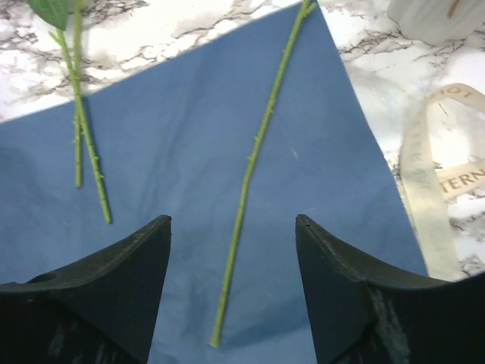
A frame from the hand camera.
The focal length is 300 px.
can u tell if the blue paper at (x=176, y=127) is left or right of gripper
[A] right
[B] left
B
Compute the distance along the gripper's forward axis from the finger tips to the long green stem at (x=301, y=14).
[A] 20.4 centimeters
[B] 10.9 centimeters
A
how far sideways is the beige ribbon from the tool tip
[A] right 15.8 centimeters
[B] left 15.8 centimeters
A
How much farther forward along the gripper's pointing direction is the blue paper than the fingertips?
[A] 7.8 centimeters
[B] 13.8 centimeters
B
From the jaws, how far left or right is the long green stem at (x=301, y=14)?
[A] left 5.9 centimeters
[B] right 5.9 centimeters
B
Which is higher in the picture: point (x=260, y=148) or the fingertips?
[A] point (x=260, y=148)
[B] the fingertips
A
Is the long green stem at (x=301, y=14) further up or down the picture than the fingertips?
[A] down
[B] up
B
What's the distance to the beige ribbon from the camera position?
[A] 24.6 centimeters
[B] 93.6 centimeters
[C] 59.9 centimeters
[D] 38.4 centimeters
A
